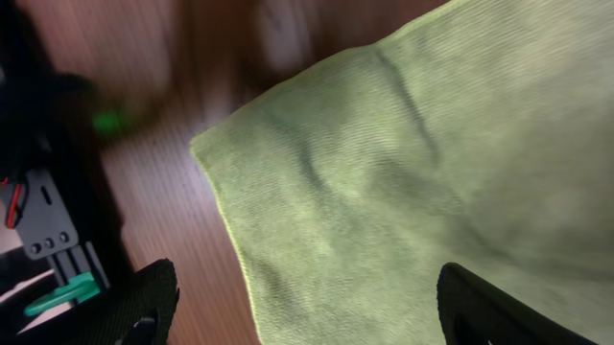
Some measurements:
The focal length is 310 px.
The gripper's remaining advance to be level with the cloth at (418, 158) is 0.10 m.
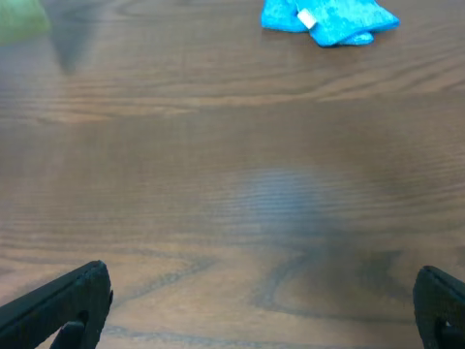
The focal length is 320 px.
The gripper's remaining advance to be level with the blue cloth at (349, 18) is 0.36 m.
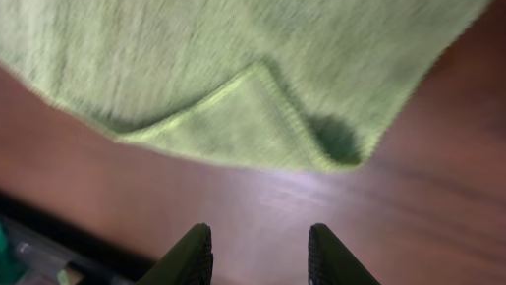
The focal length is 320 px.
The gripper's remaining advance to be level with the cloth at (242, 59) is 0.08 m.
